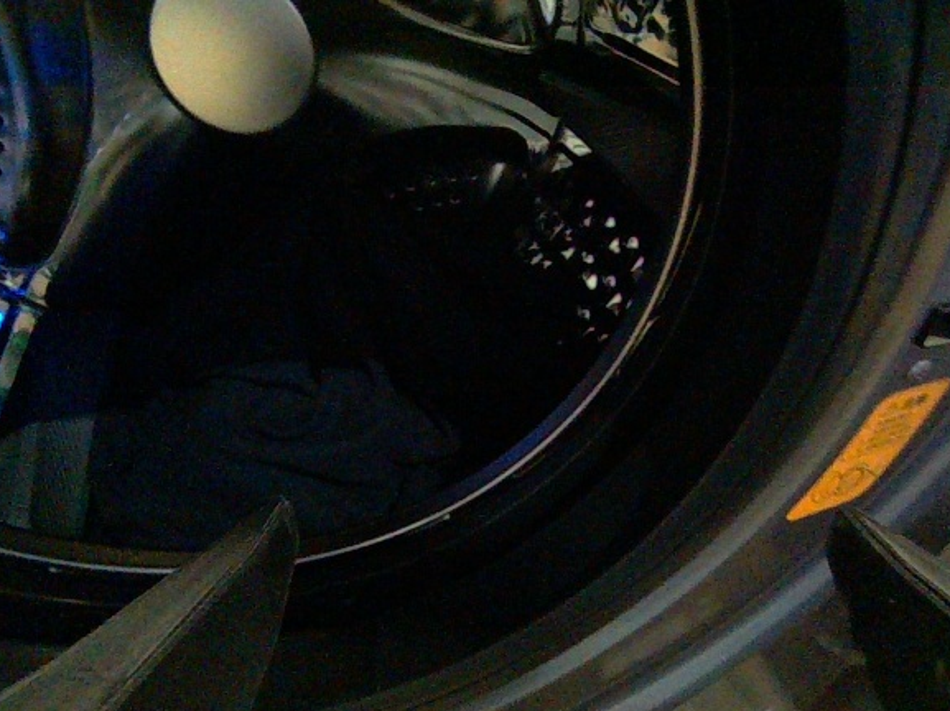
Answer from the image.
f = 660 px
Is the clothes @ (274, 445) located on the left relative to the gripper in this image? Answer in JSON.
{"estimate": true}
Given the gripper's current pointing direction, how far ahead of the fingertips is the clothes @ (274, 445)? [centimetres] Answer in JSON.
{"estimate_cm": 23}
